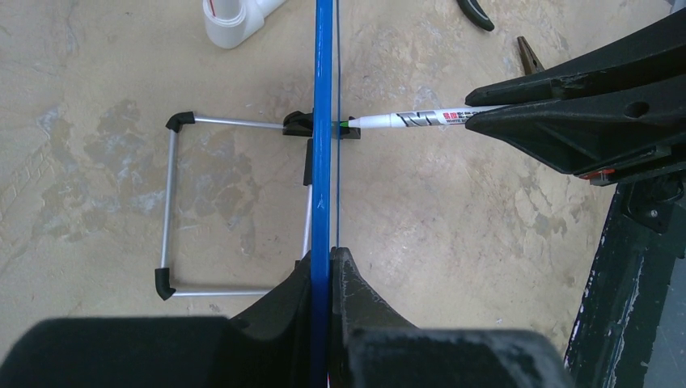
How far back from the lens is pixel (113, 187)?

~28.8 centimetres

Depth estimate for pixel (326, 91), please.

~11.4 centimetres

How far into the scene is pixel (450, 87), counting from the camera?

~38.5 centimetres

